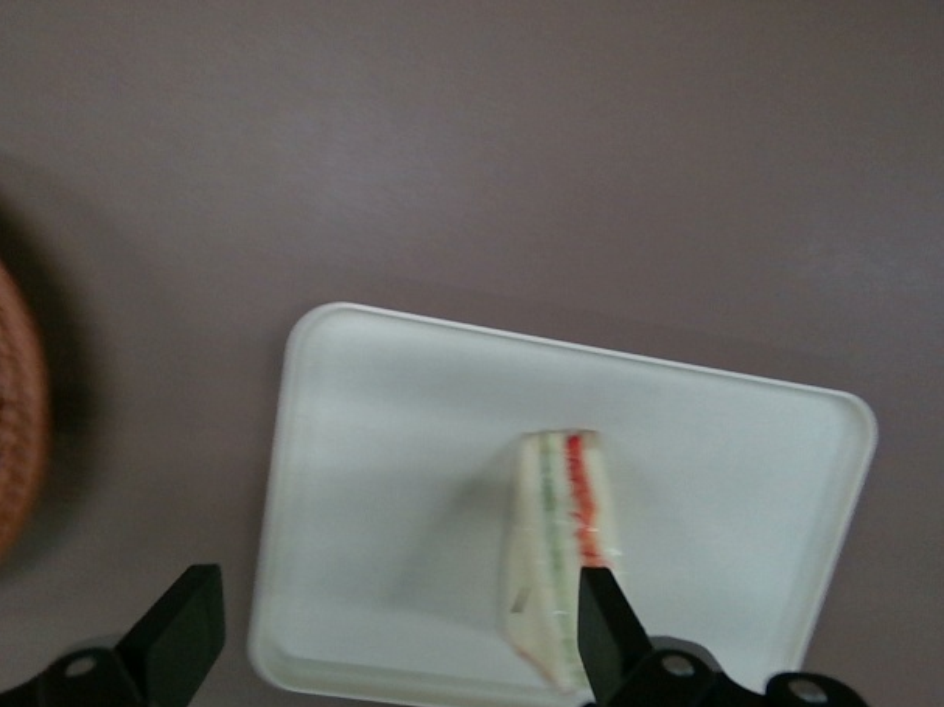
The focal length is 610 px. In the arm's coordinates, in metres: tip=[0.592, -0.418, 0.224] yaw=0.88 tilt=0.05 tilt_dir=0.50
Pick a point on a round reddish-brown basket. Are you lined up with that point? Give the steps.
Round reddish-brown basket: pixel (13, 403)
Going straight down, the gripper lands at: (413, 402)
Error right in the picture ~ -0.205 m
Error up in the picture ~ 0.017 m
Picture right, in the arm's axes = (cos(yaw), sin(yaw)) = (cos(0.88), sin(0.88)) = (0.637, 0.771)
Picture up, in the arm's axes = (-sin(yaw), cos(yaw)) = (-0.771, 0.637)
Move = error right * picture right + error up * picture up = -0.205 * (0.637, 0.771) + 0.017 * (-0.771, 0.637) = (-0.144, -0.147) m
Target = tip + move = (0.592, -0.418) + (-0.144, -0.147) = (0.448, -0.565) m
Distance to move = sqrt((-0.144)**2 + (-0.147)**2) = 0.206 m
Lined up (within 0.02 m)? 0.206 >= 0.02, so no
